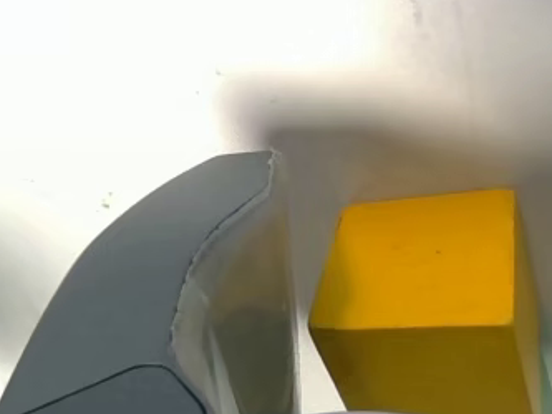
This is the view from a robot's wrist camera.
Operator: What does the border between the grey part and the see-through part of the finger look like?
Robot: It is an uneven, slightly jagged line that curves down the finger.
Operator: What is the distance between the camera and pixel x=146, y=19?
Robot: Pixel x=146, y=19 appears at a camera distance of 14.0 cm.
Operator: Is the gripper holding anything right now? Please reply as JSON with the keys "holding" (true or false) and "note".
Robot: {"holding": false, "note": "The visible finger is beside a yellow block, with a gap between them."}
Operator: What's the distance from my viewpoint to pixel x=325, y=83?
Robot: The estimated depth of pixel x=325, y=83 from the camera is 13.8 cm.
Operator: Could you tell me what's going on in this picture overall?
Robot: A grey gripper finger with a translucent inner side reaches in from the lower left, next to a golden-yellow block on the right. Behind them is a pale, smooth surface with a bright glare and soft shadows. A sliver of something greenish peeks in at the right edge.
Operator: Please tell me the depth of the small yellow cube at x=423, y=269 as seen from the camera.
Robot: The depth of the small yellow cube at x=423, y=269 is 12.8 cm.
